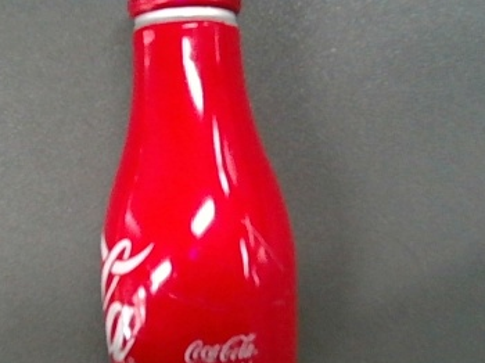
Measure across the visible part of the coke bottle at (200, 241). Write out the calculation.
Physical size ≈ 4.6 cm
Edges: (102, 244), (291, 240)
Size in the image = sqrt((291 - 102)^2 + (244 - 240)^2) = 189 px
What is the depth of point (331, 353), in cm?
16.9
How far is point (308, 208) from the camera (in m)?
0.16
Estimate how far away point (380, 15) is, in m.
0.15
